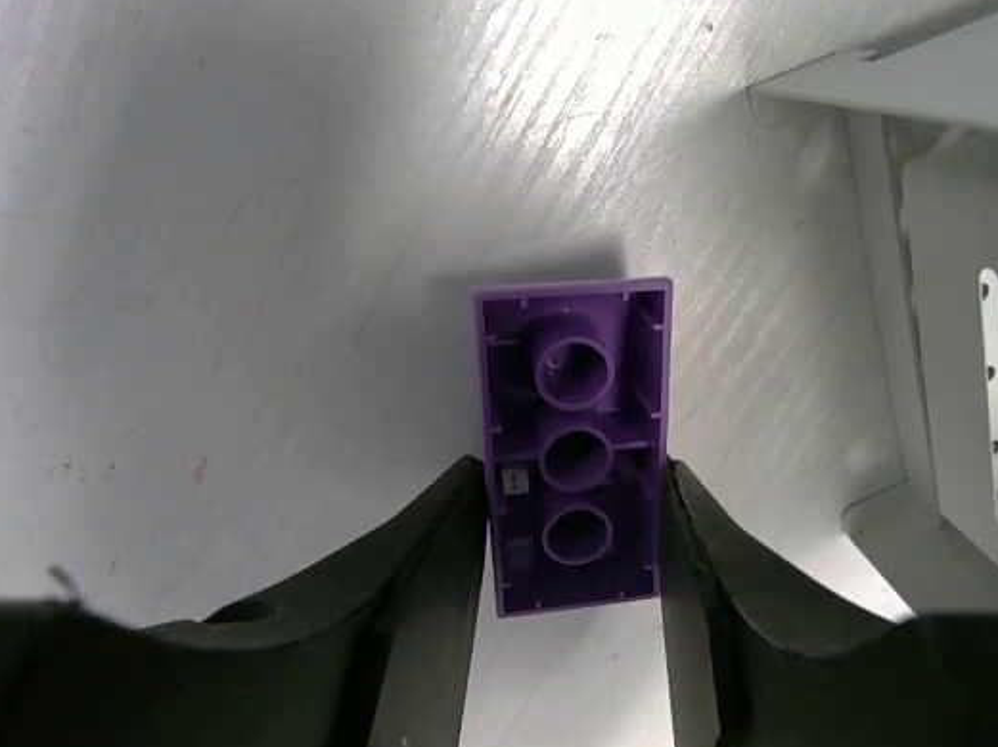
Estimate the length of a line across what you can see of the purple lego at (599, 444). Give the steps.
Actual span ≈ 3.1 cm
Edge pixels: (485, 452), (664, 440)
Span in the image = √((664 − 485)² + (452 − 440)²) = 179 px
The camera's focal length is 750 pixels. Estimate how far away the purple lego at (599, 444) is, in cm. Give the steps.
Distance from the camera = focal length × actual span / span in the image = 750 × 3.1 / 179 = 13.0 cm
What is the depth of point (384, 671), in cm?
7.4
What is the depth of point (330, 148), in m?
0.121
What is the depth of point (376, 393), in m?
0.140
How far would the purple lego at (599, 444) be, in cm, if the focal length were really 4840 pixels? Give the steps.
Distance from the camera = focal length × actual span / span in the image = 4840 × 3.1 / 179 = 83.8 cm
